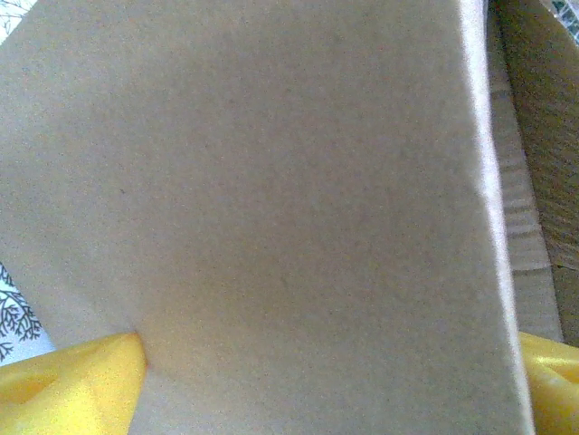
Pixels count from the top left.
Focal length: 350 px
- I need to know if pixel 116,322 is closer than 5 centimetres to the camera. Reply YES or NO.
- NO
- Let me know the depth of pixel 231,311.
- approximately 7.4 centimetres
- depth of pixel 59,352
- approximately 8.0 centimetres
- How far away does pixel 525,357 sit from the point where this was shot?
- approximately 7.1 centimetres
